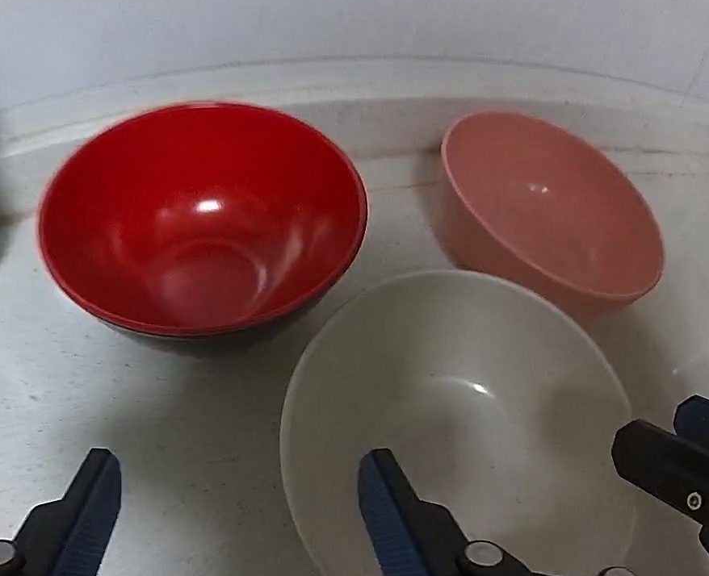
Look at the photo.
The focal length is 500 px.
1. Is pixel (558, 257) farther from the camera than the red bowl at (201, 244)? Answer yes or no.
yes
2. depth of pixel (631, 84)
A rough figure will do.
about 35 cm
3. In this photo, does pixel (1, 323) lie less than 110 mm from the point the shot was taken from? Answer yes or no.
no
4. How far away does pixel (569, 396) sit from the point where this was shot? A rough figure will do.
about 18 cm
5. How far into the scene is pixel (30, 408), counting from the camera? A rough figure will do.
about 17 cm
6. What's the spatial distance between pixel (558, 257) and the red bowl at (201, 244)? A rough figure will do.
about 19 cm
